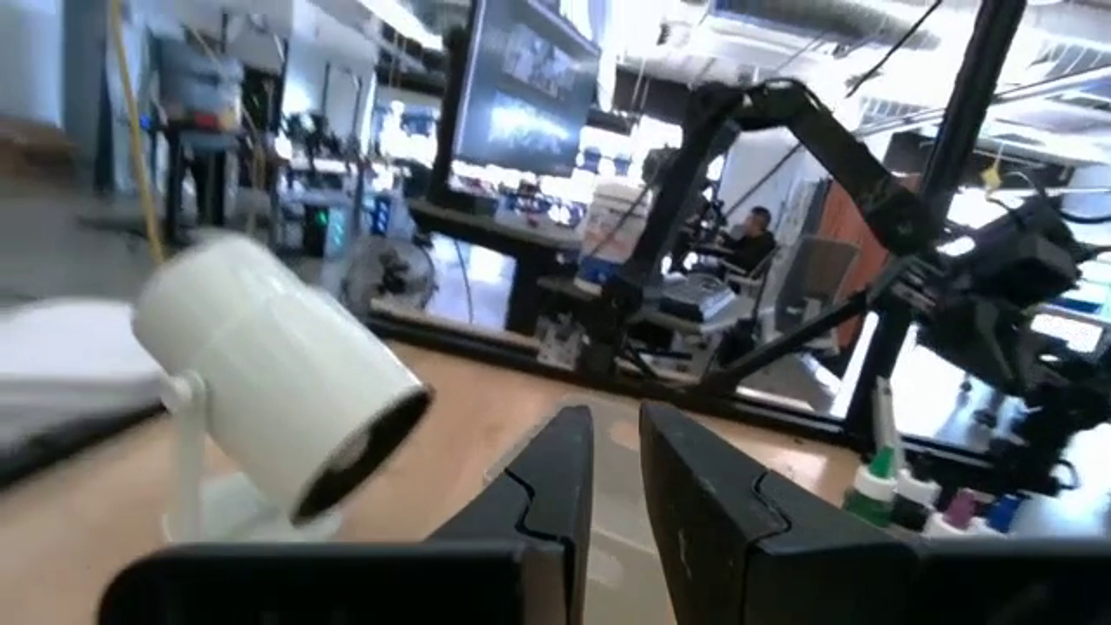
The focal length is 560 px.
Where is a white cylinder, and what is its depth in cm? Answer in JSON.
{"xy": [318, 400], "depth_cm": 28.1}
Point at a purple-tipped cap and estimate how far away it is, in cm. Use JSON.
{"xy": [962, 506], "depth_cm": 35.5}
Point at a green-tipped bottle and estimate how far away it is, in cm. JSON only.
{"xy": [870, 497], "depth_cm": 41.2}
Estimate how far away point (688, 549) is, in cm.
8.0
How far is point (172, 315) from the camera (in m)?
0.290
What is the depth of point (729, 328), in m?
0.857
